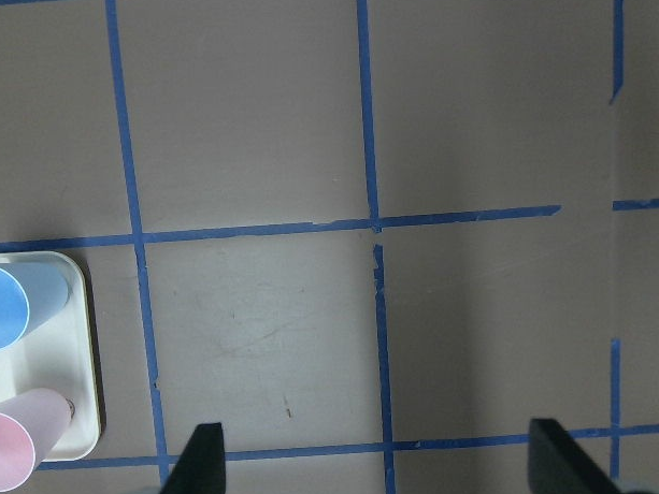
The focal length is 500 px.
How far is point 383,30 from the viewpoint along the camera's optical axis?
48.1cm

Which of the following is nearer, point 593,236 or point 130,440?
point 593,236

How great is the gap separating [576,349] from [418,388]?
0.552ft

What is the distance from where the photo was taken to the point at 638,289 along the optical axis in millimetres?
505

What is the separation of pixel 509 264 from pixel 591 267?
0.276 ft

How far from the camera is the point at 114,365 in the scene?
1.718ft

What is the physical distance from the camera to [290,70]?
48.7 cm

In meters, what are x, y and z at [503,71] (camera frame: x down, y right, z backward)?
(-0.170, 0.169, -0.483)

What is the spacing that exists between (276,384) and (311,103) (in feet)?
0.952

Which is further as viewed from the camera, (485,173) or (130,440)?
(130,440)

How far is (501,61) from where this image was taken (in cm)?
48.2

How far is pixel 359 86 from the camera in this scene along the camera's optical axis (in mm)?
487

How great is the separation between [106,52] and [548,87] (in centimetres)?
43.1

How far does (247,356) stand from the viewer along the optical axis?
52.0 centimetres

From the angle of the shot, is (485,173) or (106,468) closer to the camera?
(485,173)

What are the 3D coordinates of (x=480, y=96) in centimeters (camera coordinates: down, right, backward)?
(-14.7, 14.7, -48.6)

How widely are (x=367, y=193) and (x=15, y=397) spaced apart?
0.398 meters

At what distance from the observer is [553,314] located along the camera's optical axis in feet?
1.669

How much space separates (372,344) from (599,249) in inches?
9.80

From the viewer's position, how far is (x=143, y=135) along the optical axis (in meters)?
0.497

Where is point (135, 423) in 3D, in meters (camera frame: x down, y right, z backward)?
(0.188, -0.206, -0.530)
